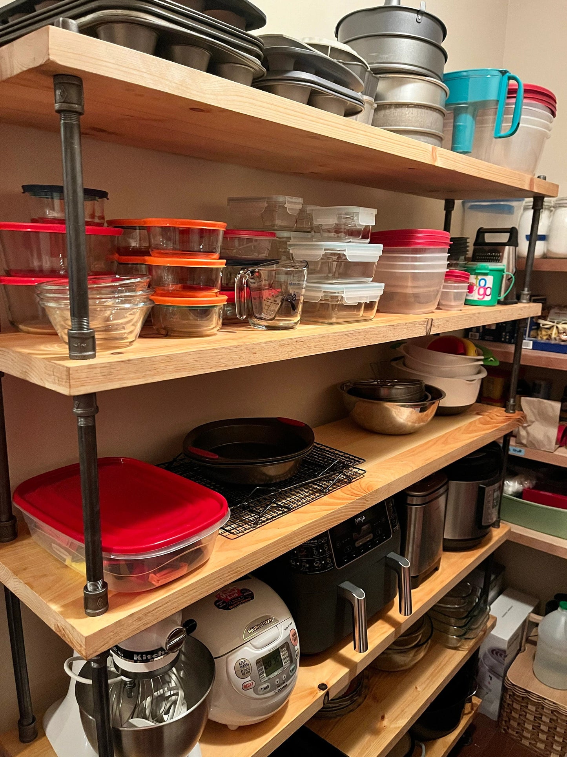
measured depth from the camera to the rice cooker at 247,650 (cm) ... 136
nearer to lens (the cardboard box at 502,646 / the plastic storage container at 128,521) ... plastic storage container
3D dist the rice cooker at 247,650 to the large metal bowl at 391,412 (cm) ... 69
